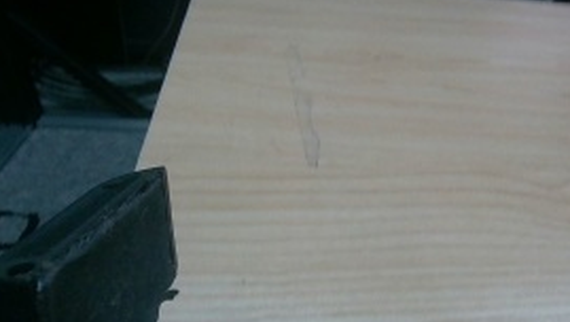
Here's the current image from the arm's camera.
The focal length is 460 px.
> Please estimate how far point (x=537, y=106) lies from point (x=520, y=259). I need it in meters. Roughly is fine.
Around 0.14 m.
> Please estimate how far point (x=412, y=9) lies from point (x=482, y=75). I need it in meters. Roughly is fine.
Around 0.14 m.
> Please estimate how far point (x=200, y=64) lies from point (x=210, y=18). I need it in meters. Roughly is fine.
Around 0.09 m.
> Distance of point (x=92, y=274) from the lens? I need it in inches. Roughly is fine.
Roughly 3 in from the viewpoint.
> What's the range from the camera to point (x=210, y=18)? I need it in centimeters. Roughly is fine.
37 cm from the camera.
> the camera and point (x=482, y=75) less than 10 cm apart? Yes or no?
no
